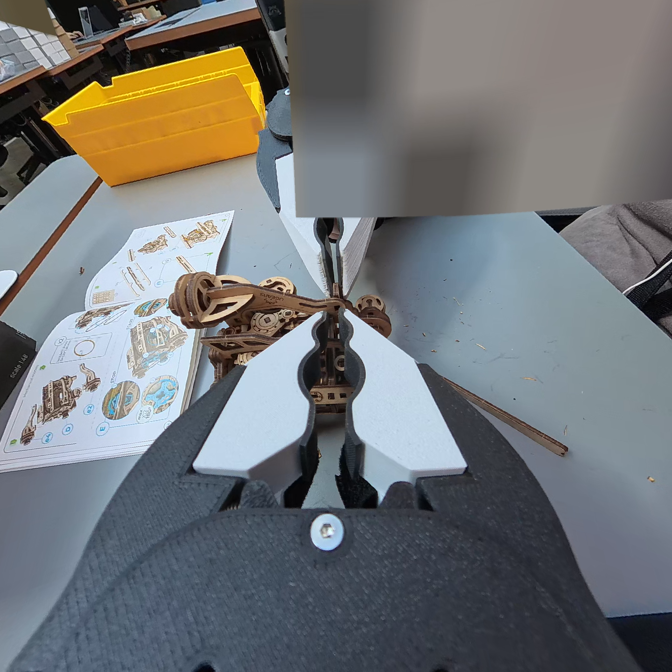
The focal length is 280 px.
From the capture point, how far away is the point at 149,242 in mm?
354

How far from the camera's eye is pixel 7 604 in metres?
0.154

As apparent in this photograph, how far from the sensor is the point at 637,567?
0.128 m

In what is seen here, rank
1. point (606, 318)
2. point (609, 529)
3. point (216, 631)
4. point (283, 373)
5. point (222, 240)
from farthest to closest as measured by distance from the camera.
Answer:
point (222, 240), point (606, 318), point (609, 529), point (283, 373), point (216, 631)

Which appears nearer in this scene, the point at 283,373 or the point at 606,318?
the point at 283,373

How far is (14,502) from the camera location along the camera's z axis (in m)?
0.187

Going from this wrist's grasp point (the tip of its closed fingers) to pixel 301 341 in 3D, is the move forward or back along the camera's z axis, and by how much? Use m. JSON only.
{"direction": "back", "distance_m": 0.046}

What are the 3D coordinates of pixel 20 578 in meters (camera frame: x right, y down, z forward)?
(-0.180, 0.138, 0.161)

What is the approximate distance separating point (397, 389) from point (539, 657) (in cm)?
5.5

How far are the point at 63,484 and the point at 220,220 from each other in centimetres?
30.5

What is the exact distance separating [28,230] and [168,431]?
582mm

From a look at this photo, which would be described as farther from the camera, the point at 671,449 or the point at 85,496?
the point at 85,496

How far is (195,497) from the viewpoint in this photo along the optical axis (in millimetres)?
59

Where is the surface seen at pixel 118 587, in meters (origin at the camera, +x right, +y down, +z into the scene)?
(-0.034, 0.039, 0.044)

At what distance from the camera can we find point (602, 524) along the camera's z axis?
13.8cm

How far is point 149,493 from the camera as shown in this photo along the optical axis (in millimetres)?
60

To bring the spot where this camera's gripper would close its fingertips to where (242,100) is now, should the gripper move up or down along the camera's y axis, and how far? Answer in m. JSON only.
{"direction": "up", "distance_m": 0.329}

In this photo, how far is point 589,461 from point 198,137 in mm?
592

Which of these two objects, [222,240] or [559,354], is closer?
[559,354]

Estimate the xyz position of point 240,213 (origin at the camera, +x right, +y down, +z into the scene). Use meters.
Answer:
(-0.125, -0.160, 0.368)

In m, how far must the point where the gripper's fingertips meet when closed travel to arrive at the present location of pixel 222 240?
0.235

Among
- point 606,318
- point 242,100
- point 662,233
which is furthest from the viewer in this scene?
point 242,100

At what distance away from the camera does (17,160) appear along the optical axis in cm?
288.0

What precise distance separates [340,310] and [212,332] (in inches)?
6.50

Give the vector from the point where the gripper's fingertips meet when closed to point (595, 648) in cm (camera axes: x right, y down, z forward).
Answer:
(3.8, 6.0, -11.2)

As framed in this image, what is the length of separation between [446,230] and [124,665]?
1.059 feet

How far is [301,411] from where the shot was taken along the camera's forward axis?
0.078 m
